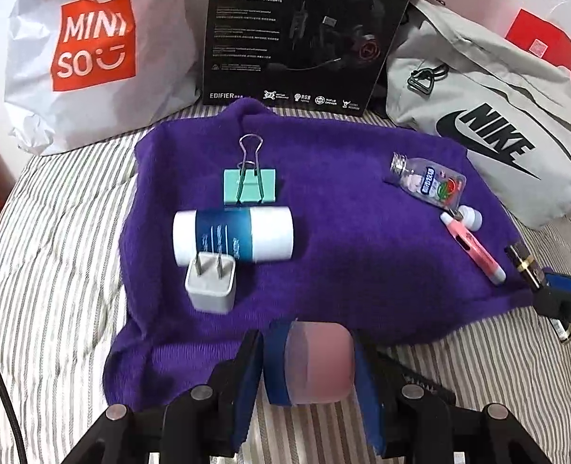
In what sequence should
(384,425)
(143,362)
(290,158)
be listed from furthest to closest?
(290,158), (143,362), (384,425)

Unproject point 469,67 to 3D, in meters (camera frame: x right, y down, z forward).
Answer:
(0.222, -0.216, 0.268)

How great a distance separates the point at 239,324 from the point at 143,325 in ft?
0.20

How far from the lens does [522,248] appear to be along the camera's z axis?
137 mm

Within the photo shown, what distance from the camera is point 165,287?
0.16m

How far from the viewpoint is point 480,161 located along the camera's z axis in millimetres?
293

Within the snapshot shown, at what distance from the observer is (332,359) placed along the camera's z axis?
101 mm

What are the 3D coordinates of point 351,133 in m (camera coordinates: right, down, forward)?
(0.065, -0.100, 0.277)

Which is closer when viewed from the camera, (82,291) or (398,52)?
(82,291)

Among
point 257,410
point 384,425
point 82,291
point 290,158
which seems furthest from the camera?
point 290,158

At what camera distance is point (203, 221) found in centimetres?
17.3

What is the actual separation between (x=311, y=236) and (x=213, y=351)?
0.12m

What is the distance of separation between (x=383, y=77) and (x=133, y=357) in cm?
42.6

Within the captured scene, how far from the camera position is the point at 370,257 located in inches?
8.53

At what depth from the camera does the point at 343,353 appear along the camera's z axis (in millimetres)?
103

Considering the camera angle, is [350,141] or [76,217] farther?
[350,141]

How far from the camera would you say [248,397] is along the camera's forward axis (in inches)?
3.31

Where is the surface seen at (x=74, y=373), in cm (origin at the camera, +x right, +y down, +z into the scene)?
(-14.1, 8.6, 13.6)

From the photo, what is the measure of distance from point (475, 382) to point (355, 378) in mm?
145

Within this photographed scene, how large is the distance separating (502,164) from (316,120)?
23.1 centimetres

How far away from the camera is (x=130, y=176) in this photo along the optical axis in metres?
0.24

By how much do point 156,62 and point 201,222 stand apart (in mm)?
181

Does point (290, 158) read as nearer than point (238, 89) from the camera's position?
Yes
